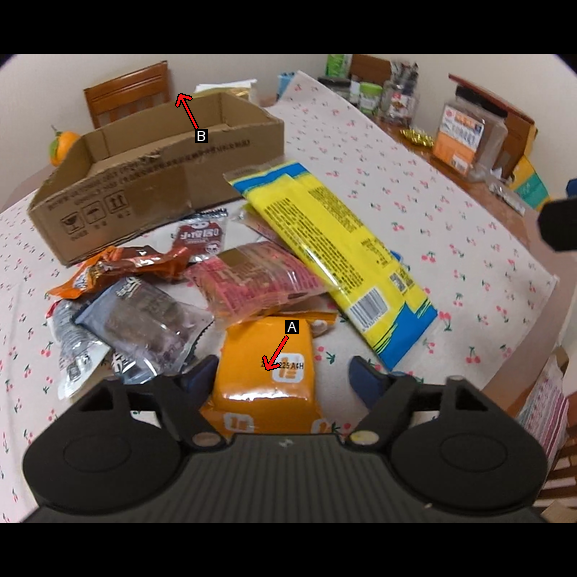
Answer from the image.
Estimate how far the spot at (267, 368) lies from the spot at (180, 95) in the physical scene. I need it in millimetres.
1351 millimeters
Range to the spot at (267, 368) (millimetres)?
132 millimeters
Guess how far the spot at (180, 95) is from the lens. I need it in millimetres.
926 millimeters
